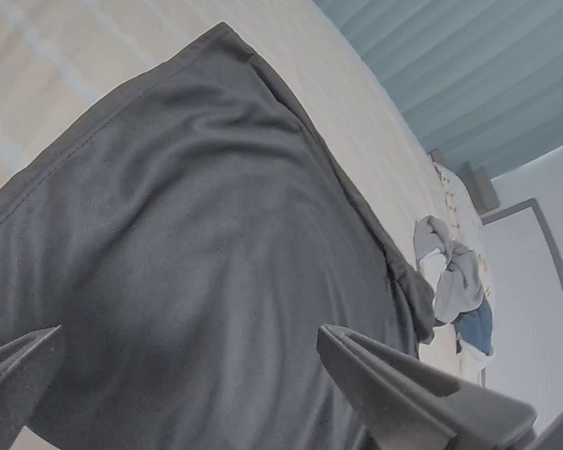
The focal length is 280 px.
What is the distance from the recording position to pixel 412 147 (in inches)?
40.72

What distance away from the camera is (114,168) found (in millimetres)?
144

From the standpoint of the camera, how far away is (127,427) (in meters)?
0.112

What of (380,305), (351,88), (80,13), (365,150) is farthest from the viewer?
(351,88)

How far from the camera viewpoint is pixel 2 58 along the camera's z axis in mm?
99

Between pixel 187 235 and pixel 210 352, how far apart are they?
3.05 inches

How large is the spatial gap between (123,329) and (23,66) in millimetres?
187

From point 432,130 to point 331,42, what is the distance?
1076 mm

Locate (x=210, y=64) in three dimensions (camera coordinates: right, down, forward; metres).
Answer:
(-0.066, -0.168, 0.253)

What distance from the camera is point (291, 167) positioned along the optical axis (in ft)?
0.997

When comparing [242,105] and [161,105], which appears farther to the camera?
[242,105]

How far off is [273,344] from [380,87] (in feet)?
3.819

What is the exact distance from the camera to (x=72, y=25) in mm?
146

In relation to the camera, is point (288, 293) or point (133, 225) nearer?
point (133, 225)

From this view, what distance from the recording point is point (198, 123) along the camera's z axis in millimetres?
214

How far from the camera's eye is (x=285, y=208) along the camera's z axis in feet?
0.892

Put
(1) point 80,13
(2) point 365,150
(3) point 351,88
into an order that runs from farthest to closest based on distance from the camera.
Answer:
(3) point 351,88
(2) point 365,150
(1) point 80,13

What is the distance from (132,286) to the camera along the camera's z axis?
137 millimetres

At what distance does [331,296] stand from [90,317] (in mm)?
227

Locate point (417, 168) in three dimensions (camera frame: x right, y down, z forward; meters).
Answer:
(0.478, -0.180, 0.950)

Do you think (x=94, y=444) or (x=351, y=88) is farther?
(x=351, y=88)

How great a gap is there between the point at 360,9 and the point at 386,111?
0.695 metres

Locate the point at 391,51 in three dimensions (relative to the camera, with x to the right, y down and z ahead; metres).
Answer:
(0.623, -0.855, 1.295)
